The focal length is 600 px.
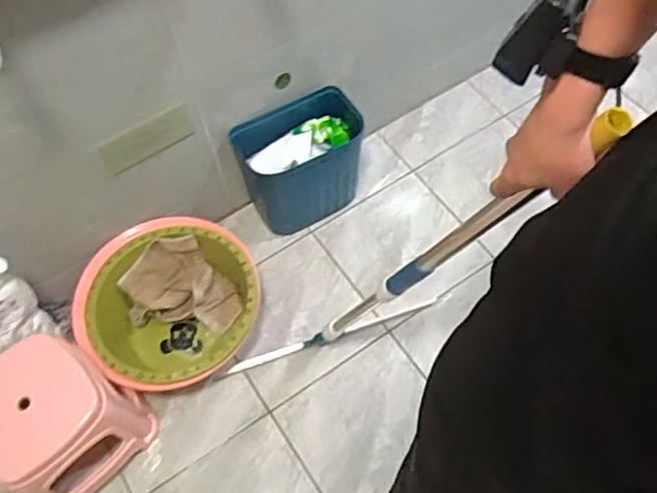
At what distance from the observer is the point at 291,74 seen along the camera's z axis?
1225mm

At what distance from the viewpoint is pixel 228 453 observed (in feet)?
3.838

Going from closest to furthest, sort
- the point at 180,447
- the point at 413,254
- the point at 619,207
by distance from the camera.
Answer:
the point at 619,207
the point at 180,447
the point at 413,254

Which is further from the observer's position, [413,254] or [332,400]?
[413,254]

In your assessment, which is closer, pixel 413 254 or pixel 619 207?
pixel 619 207

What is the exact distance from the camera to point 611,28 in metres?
0.405

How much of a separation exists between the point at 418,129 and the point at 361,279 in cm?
44.5

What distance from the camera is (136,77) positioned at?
1.037m

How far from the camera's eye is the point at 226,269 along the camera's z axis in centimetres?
132.1

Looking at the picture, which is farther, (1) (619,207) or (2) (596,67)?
(2) (596,67)

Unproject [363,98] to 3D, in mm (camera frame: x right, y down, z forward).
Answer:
(79, -339, 1387)

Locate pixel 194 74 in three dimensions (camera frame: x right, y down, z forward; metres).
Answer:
(-0.245, -0.314, 1.106)

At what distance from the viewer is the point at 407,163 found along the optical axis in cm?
148.4

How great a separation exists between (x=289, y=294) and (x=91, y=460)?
1.649 feet

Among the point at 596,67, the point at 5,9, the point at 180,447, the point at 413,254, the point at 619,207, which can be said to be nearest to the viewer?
the point at 619,207

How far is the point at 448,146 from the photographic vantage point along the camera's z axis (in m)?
1.493

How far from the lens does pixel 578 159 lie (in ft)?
1.540

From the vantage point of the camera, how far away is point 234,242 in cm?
122.9

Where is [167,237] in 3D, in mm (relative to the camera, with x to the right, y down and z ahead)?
(-332, -18, 1247)

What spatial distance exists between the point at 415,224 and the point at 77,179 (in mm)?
724

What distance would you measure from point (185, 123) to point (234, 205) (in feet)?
1.056

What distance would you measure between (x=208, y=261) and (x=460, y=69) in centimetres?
80.0

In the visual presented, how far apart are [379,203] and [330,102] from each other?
0.284 m
